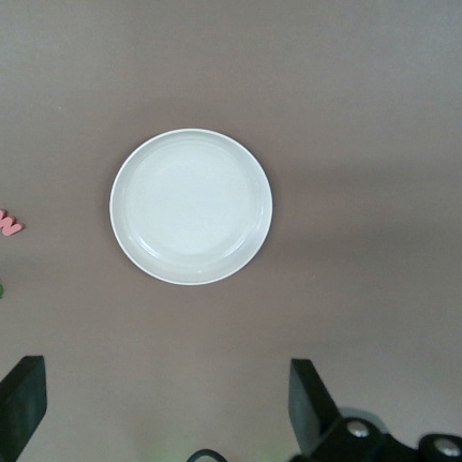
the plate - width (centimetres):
19.8
